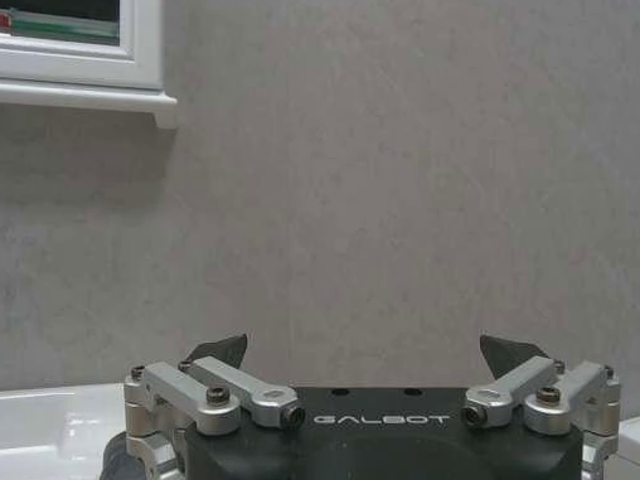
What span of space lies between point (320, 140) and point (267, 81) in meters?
0.124

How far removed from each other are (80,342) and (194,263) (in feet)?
0.619

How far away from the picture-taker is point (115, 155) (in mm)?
714

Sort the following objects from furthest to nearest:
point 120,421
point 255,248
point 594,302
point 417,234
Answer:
point 594,302 > point 417,234 > point 255,248 > point 120,421

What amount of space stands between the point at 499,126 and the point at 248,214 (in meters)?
0.480

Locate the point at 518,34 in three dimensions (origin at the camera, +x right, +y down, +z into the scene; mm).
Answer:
(369, -382, 887)

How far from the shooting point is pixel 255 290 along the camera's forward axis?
0.764 metres

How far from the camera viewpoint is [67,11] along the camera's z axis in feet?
2.079

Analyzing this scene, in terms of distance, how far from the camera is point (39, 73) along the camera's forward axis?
23.05 inches

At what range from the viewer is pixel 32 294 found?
2.249 ft

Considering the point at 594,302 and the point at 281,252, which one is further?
the point at 594,302

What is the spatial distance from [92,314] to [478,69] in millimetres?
749

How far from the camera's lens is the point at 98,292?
708 mm

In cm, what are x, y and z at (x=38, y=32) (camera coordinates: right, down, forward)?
(-35.4, -26.2, 62.2)

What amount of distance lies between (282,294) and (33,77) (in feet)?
1.435

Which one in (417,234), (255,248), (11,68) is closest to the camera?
(11,68)

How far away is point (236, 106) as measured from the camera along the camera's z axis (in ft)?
2.490

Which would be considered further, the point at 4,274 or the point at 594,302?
the point at 594,302

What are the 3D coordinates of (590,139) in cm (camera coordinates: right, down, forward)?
(52.4, -19.6, 92.3)

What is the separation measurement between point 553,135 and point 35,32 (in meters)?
0.848

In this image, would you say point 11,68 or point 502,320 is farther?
point 502,320

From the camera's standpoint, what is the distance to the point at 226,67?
756 millimetres

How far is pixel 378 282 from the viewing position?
0.814m
